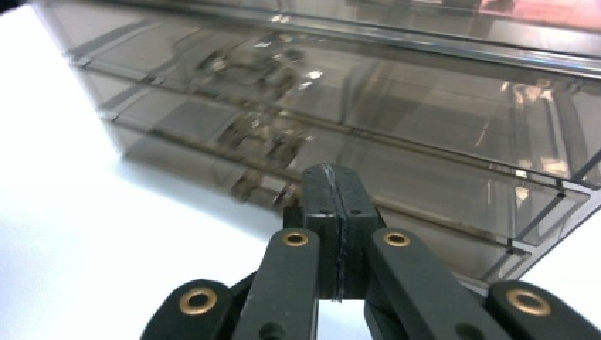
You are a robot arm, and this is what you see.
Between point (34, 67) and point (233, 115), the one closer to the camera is point (233, 115).
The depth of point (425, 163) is 0.111 meters.
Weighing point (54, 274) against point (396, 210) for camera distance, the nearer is point (396, 210).
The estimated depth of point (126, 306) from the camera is 0.141 meters.
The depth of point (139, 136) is 0.183 meters.
